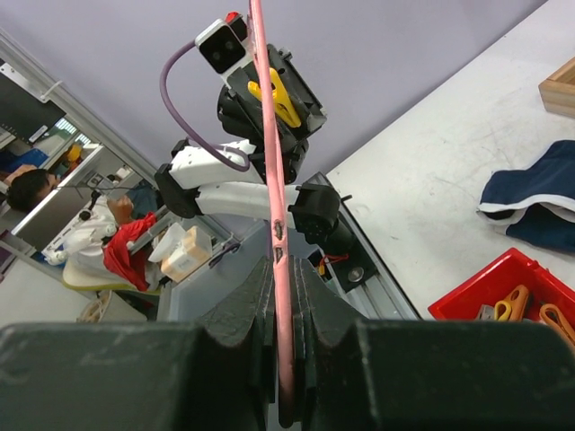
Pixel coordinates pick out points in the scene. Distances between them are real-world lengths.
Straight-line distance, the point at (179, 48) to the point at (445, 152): 56 centimeters.
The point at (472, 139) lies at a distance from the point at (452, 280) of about 30 centimeters.
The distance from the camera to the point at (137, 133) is 76 centimeters.
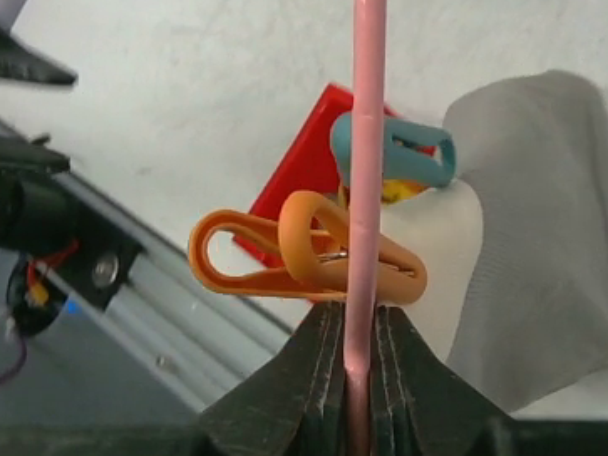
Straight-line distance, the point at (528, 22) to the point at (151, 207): 34 centimeters.
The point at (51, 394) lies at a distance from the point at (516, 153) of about 46 centimeters.
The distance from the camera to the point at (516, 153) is 35 centimeters.
